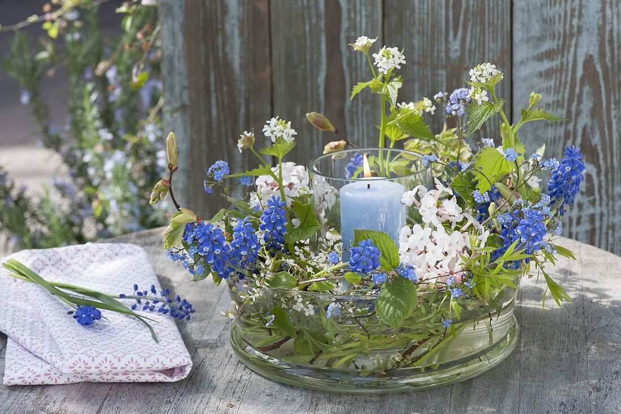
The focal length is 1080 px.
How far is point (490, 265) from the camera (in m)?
0.92
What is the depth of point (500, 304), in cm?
97.6
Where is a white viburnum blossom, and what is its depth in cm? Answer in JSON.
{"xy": [289, 184], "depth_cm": 105.4}
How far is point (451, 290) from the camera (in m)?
0.90
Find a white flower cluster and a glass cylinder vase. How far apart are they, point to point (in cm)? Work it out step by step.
White flower cluster: at (433, 234), depth ~ 91.3 cm
Glass cylinder vase: at (364, 192), depth ~ 97.8 cm
Offset in the image plane ~ 6.7 cm
Depth offset = 97.8 - 91.3 = 6.5 cm
Straight-line distance = sqrt(offset in the image plane**2 + depth offset**2) = sqrt(6.7**2 + 6.5**2) = 9.3 cm
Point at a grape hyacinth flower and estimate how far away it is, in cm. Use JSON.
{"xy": [161, 302], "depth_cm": 112.7}
